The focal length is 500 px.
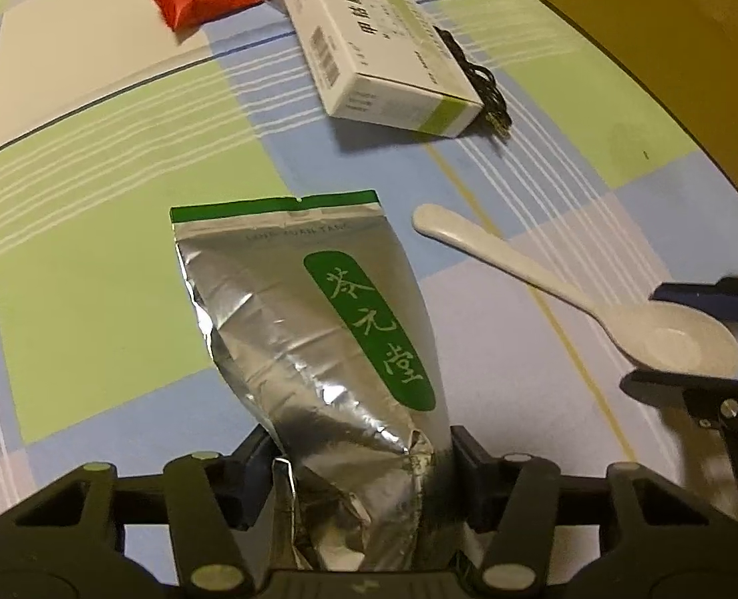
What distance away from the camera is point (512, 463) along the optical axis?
10.7 cm

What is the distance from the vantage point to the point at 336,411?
0.123 metres

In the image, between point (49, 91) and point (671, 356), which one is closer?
point (671, 356)

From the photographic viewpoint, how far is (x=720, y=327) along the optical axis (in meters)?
0.170

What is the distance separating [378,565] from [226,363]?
6.8cm

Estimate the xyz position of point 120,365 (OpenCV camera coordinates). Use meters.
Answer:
(-0.096, 0.025, 0.174)

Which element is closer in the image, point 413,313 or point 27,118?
point 413,313

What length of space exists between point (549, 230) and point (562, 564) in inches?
5.56

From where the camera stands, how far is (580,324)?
0.195m

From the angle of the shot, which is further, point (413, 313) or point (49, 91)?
point (49, 91)

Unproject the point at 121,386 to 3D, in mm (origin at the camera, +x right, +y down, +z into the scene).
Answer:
(-94, 33, 171)

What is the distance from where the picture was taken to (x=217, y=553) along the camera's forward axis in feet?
0.205

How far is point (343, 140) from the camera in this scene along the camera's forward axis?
0.740ft

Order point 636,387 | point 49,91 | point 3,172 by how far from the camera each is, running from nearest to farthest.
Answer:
point 636,387 < point 3,172 < point 49,91

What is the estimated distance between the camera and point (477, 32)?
0.271m

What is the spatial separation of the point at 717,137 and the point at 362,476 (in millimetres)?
279

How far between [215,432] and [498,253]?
13.2cm

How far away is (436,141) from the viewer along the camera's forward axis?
0.230 metres

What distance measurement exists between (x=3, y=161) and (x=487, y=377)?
0.267 m

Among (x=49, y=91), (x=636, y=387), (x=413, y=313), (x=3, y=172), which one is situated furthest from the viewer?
(x=49, y=91)

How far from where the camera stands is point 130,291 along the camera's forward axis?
18.7cm

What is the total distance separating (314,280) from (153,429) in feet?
0.278

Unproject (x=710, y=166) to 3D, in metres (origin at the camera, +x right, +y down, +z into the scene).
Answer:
(0.208, -0.083, 0.244)
